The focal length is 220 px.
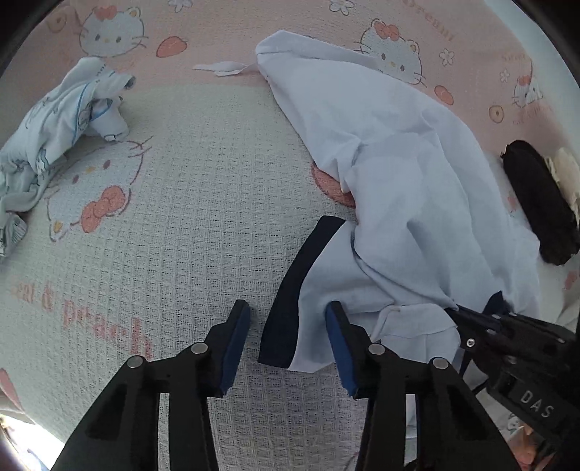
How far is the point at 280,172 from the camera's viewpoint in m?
0.17

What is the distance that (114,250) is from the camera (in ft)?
0.40

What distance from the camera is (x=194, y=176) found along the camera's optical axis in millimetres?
158

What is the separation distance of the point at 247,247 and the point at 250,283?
24 mm

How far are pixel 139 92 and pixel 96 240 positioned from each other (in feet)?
0.77

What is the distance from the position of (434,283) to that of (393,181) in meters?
0.07

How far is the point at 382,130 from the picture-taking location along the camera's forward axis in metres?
0.17

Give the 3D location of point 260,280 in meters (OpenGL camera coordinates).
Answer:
(-0.017, -0.020, -0.135)

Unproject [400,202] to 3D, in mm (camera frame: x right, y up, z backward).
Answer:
(73, 29, -129)

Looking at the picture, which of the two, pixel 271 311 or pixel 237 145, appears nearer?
pixel 271 311

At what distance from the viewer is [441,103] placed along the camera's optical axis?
13.30 inches

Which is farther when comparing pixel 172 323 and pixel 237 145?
pixel 237 145

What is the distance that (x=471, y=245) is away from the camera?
5.02 inches

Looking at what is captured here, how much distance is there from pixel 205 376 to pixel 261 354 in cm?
5.3

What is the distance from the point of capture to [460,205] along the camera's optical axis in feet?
0.43

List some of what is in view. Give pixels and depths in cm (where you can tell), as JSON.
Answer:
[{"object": "blanket", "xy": [181, 217], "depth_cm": 14.3}, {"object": "small printed garment", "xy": [62, 123]}]

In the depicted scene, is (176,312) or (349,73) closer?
(176,312)

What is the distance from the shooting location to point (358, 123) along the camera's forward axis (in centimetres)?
16.8
